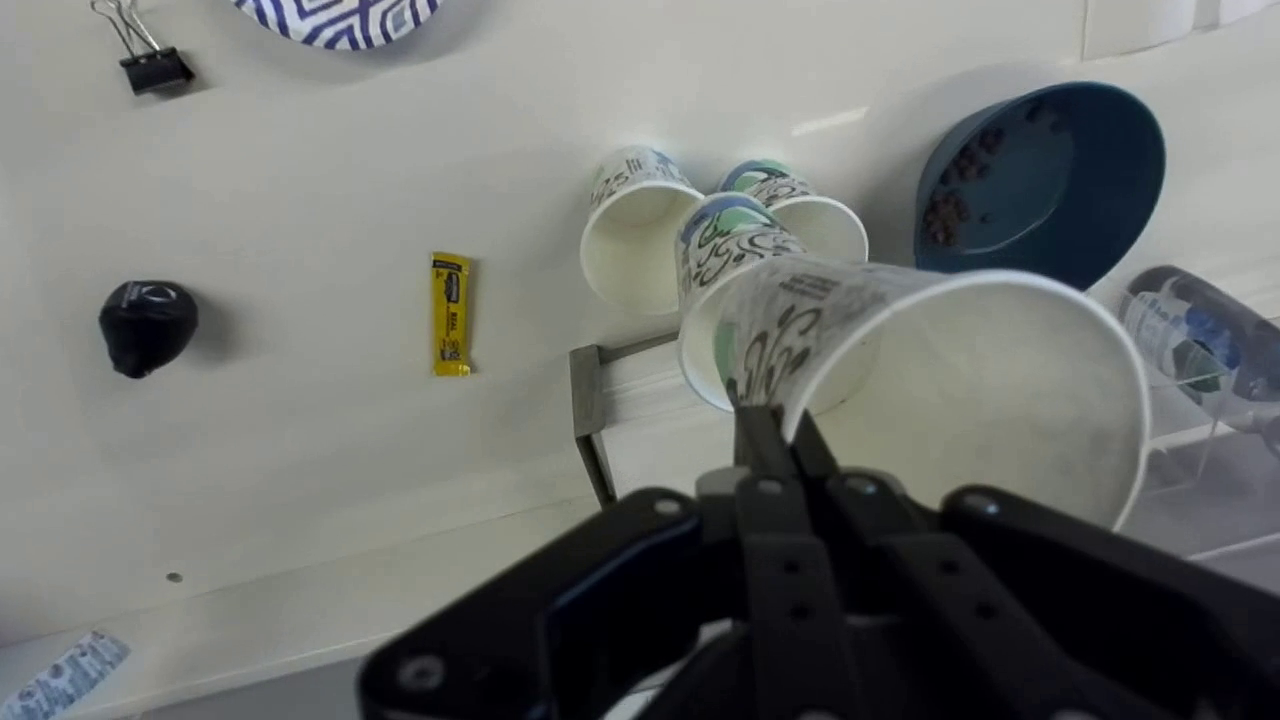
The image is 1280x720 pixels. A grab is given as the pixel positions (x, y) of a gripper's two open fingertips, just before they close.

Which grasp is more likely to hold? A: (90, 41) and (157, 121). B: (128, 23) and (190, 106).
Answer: B

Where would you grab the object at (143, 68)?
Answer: [[142, 30], [179, 100]]

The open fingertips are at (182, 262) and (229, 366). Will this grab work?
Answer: No

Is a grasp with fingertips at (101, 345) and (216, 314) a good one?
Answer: Yes

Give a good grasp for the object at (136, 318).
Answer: [[93, 286], [202, 350]]

